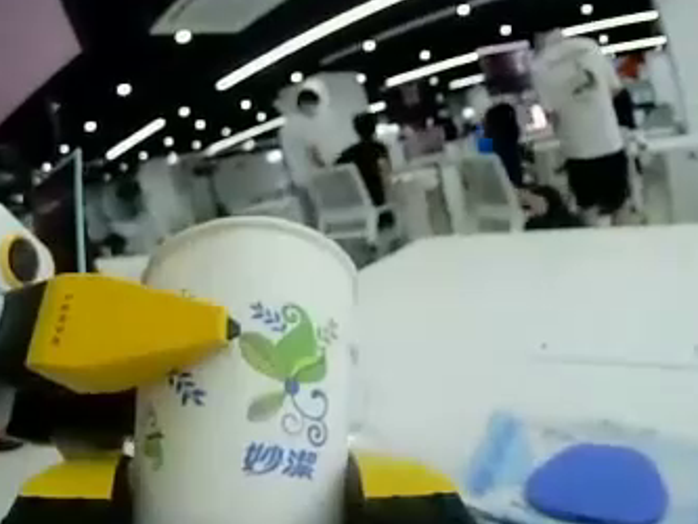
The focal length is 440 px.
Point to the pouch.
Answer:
[598,485]

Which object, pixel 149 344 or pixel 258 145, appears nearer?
pixel 149 344

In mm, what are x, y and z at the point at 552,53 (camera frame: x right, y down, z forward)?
(1204, -1119, 2114)

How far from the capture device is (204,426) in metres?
0.083

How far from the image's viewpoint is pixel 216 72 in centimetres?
472.0

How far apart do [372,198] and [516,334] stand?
2650 mm

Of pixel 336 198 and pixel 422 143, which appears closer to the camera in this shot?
pixel 336 198

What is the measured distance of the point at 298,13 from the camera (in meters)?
3.998

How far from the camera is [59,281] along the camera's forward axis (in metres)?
0.089

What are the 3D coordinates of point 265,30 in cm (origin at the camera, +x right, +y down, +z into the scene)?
(-75.8, -243.1, 416.5)

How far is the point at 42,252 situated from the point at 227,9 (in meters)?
3.621

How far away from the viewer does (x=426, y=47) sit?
16.986 feet

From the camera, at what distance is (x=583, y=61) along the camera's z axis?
1995 millimetres

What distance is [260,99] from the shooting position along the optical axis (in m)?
4.894

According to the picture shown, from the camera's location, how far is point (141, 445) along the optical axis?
0.280ft

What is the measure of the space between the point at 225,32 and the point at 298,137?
1185 millimetres

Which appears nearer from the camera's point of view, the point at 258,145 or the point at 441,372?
the point at 441,372

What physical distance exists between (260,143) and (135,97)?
5.346 ft
